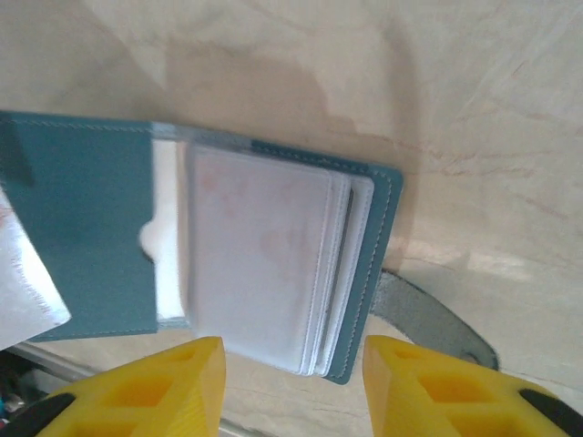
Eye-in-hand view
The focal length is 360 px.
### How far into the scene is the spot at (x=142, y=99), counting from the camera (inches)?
6 in.

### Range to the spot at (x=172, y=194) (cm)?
15 cm.

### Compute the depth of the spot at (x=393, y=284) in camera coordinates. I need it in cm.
14 cm.

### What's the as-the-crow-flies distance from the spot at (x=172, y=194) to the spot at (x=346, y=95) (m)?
0.08 m.

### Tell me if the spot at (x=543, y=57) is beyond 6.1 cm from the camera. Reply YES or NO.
YES.

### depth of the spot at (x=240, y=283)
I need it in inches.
6 in.

